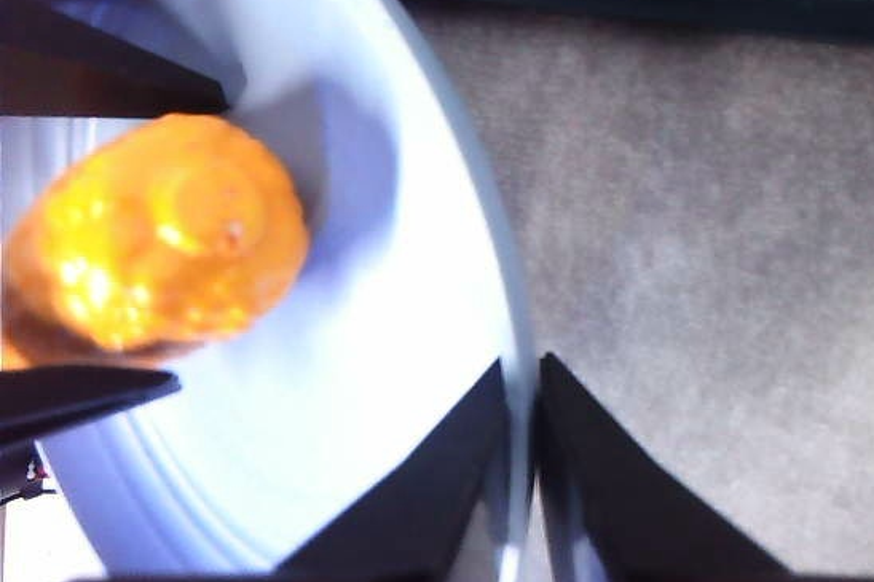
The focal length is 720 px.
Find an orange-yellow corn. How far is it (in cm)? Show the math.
Pixel: (161, 238)
Edges: (89, 157), (235, 332)
Span in the image = sqrt((235 - 89)**2 + (332 - 157)**2) = 228 px
Actual span ~ 4.0 cm
Distance from the camera = focal length * actual span / span in the image = 720 * 4.0 / 228 = 12.6 cm
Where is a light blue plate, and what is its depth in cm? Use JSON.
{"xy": [401, 351], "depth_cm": 14.3}
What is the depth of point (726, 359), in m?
0.20
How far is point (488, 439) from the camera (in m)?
0.09
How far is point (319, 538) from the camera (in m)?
0.07
